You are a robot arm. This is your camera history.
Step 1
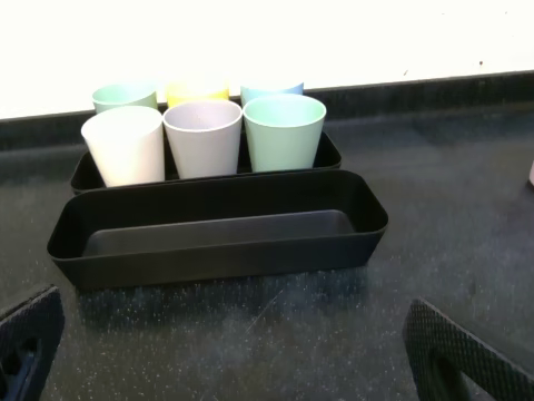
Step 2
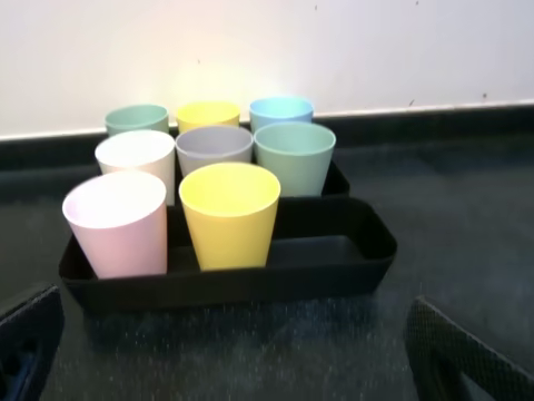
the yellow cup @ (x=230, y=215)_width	65 mm
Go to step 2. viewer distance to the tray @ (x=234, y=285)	278 mm
